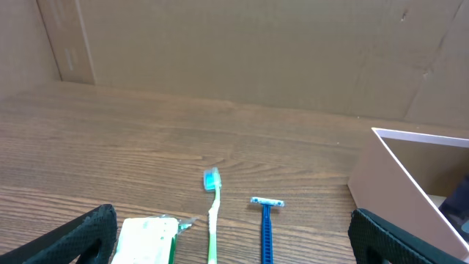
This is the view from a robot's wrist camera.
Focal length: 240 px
The along-axis distance from the fingertips to the green toothbrush works out to 20.6 cm.
The along-axis distance from the fingertips to the blue razor works out to 16.8 cm.
I need to move sideways to line up with the blue razor, and the move is 4.3 cm to the right.
From the hand's current position, the green toothbrush is to the left.
